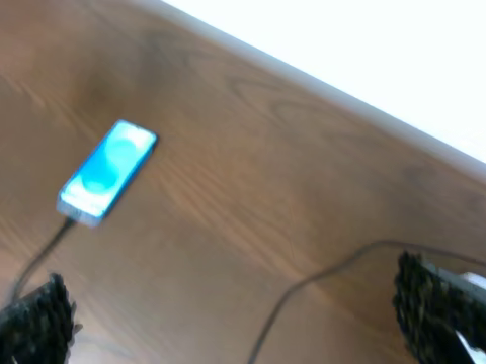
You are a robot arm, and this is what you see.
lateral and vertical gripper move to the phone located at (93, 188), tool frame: Left: 7.4in, down: 5.3in.
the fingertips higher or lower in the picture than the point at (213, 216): Lower.
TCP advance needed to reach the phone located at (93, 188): 13.9in.
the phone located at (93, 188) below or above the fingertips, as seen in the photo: Above.
